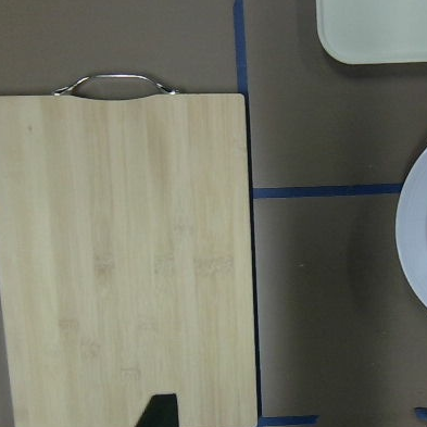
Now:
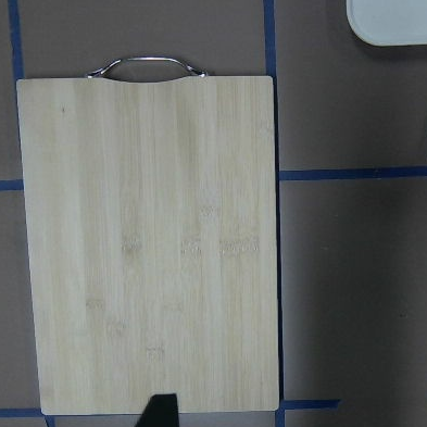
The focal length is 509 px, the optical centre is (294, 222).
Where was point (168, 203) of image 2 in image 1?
[141, 223]
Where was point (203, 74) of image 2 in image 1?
[174, 92]
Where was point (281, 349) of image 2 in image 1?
[258, 366]
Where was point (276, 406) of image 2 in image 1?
[254, 424]
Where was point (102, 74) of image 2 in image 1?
[69, 91]
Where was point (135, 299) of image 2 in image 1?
[108, 319]
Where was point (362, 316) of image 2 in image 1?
[338, 332]
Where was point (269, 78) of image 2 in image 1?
[241, 96]
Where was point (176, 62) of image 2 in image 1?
[146, 79]
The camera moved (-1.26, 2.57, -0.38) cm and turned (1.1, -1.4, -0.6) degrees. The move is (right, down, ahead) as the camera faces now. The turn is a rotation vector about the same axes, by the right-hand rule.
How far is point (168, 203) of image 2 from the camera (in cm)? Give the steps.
In image 1: (141, 223)
Lens distortion: small
Without the rotation = (141, 223) rotated by (-1.1, 1.4, 0.6) degrees = (154, 231)
Disparity in y = 231 - 203 = 28 px
Pixels from centre = 231 - 222 = 9 px
Depth = (focal length * move down - pixels from centre * move ahead) / disparity = (509 * 2.57 - 9 * (-0.38)) / 28 = (1308.13 - (-3.42)) / 28 = 1311.55 / 28 = 46.8 cm
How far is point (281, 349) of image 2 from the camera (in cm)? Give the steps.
In image 1: (258, 366)
Lens distortion: small
Without the rotation = (258, 366) rotated by (-1.1, 1.4, 0.6) degrees = (269, 376)
Disparity in y = 376 - 349 = 27 px
Pixels from centre = 376 - 222 = 154 px
Depth = (focal length * move down - pixels from centre * move ahead) / disparity = (509 * 2.57 - 154 * (-0.38)) / 27 = (1308.13 - (-58.52)) / 27 = 1366.65 / 27 = 50.6 cm
